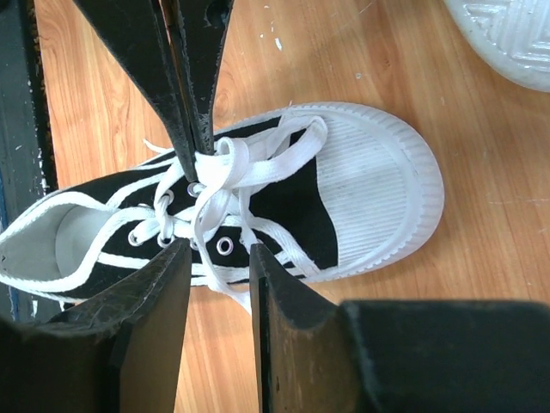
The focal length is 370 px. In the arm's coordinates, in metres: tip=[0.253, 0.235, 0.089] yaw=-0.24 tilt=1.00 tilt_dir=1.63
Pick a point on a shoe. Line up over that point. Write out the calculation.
Shoe: at (319, 185)
Going straight down, the gripper lands at: (246, 245)
Gap right in the image ~ 0.033 m
Gap up in the image ~ 0.028 m
Image right, in the arm's axes = (cos(yaw), sin(yaw)) = (cos(-0.24), sin(-0.24)) = (0.971, -0.238)
Image up, in the arm's axes = (-sin(yaw), cos(yaw)) = (0.238, 0.971)
Move = gap right * image right + gap up * image up = 0.033 * (0.971, -0.238) + 0.028 * (0.238, 0.971) = (0.039, 0.019) m
Target = tip + move = (0.253, 0.235) + (0.039, 0.019) = (0.292, 0.254) m
Length of the move = sqrt(0.039**2 + 0.019**2) = 0.043 m
Already lined up (within 0.02 m)? 0.043 >= 0.02, so no
